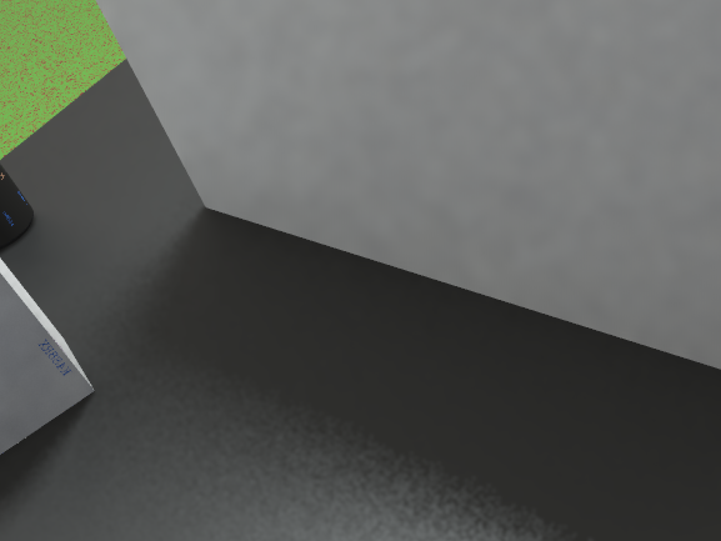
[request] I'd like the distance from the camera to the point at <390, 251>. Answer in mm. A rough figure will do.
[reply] 467 mm
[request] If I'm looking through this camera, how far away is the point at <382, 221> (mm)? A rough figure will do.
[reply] 451 mm
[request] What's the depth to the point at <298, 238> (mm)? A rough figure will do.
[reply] 521 mm
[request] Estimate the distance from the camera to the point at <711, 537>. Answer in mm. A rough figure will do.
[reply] 312 mm
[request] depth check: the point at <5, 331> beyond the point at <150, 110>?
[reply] no
